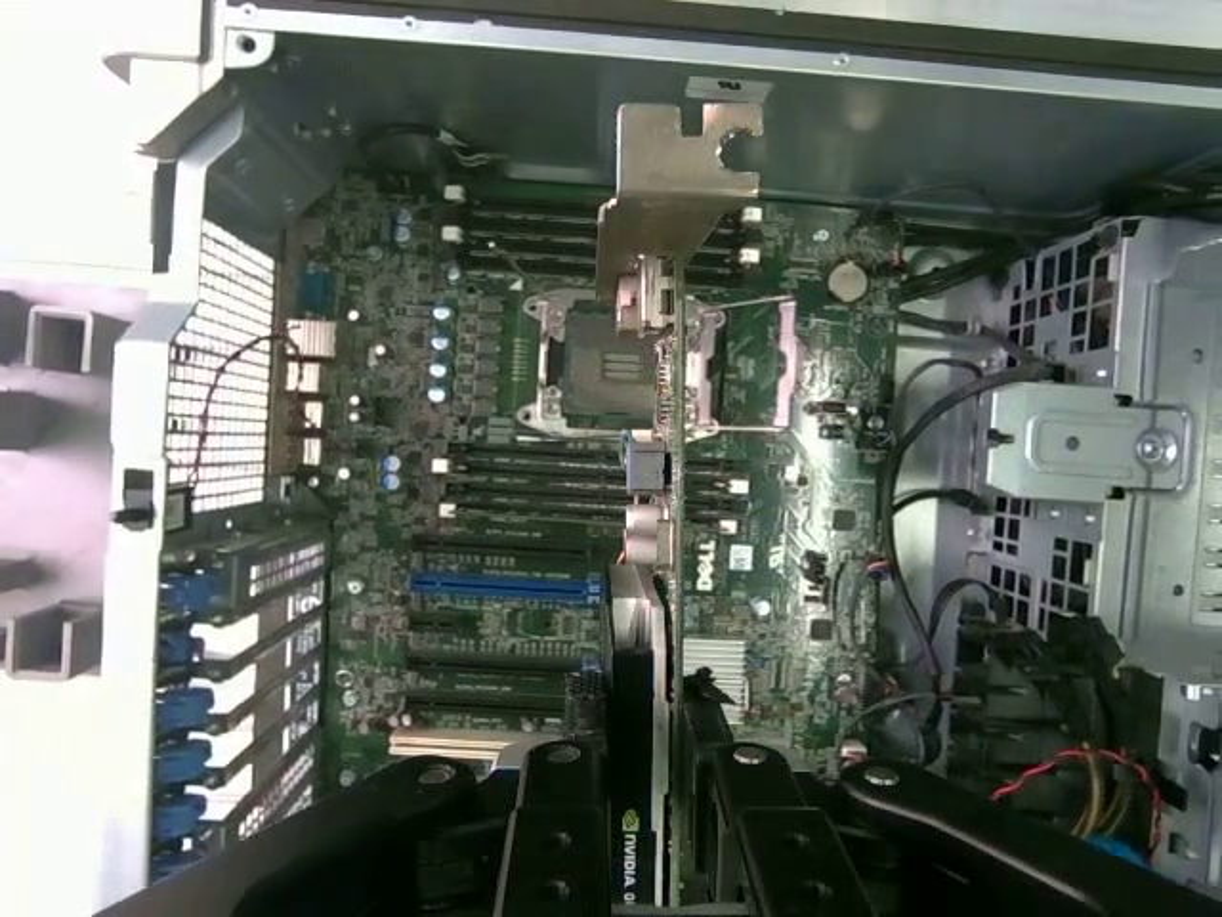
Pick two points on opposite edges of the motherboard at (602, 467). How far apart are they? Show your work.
True size ≈ 29.4 cm
Edges: (312, 481), (883, 455)
Size in pixels = √((883 − 312)² + (481 − 455)²) = 572 px
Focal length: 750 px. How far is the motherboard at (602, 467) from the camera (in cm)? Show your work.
Depth = focal length × true size / size in pixels = 750 × 29.4 / 572 = 38.5 cm
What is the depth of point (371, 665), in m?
0.388
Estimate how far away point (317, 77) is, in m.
0.269
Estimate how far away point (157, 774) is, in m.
0.260
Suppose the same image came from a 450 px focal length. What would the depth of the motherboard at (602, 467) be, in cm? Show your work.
Depth = focal length × true size / size in pixels = 450 × 29.4 / 572 = 23.1 cm
